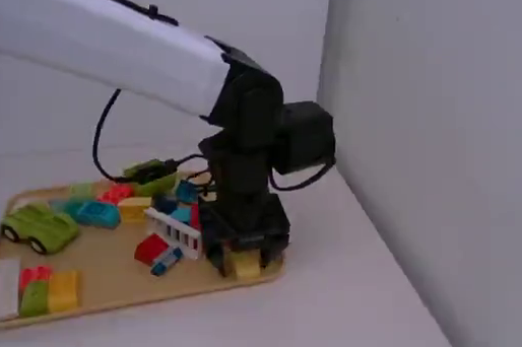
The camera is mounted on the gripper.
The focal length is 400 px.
[INFO] grip width for the green car at column 48, row 230: 2.5 inches.
[INFO] grip width for the yellow block at column 63, row 282: 1.3 inches.
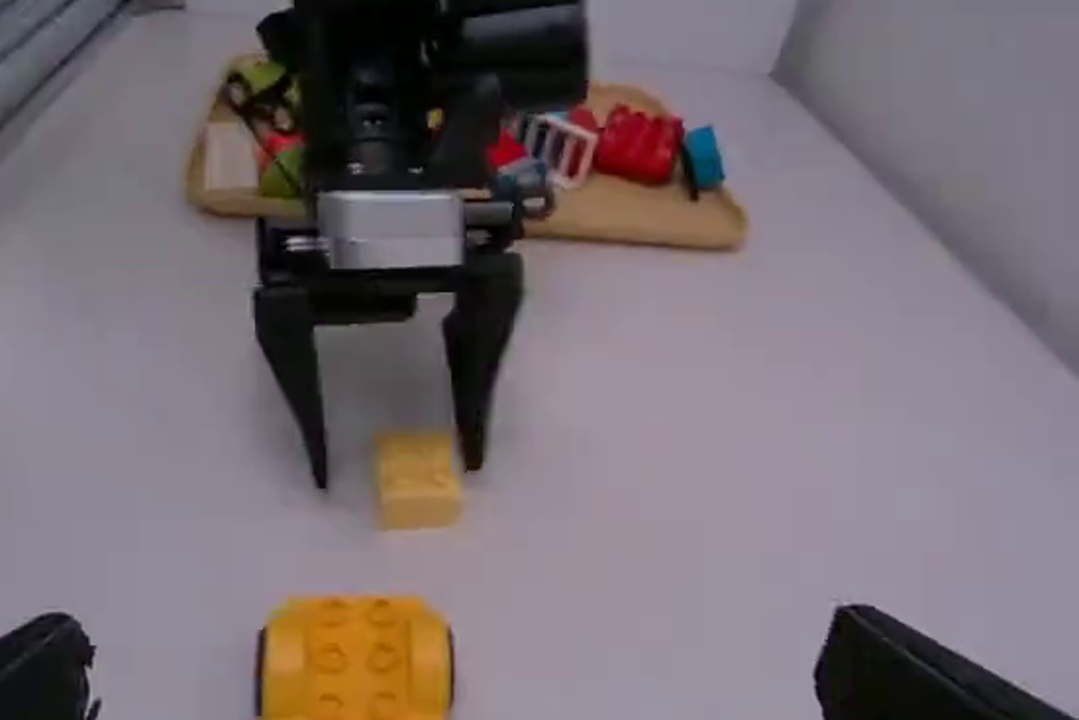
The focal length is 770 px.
[INFO] grip width for the pale yellow block at column 418, row 465: 1.3 inches.
